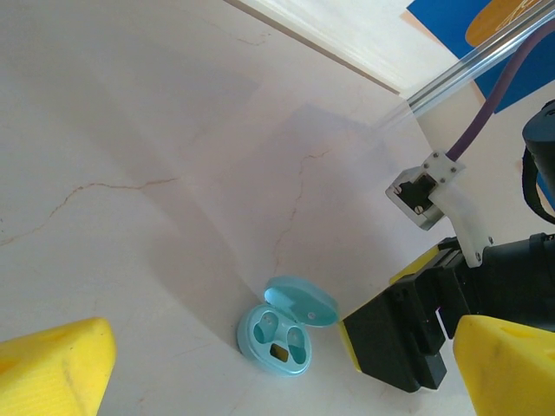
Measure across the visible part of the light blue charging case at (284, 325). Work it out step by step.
True span ≈ 6.2 cm
Edges: (260, 365), (312, 283)
Apparent span = √((312 − 260)² + (365 − 283)²) = 97 px
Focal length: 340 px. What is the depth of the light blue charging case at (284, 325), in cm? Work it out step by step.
Depth = focal length × true span / apparent span = 340 × 6.2 / 97 = 21.7 cm
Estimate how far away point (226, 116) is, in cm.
33.4
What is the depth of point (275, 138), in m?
0.372
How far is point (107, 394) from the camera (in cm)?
17.1
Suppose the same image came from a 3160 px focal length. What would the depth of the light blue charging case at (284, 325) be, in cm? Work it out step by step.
Depth = focal length × true span / apparent span = 3160 × 6.2 / 97 = 202.0 cm
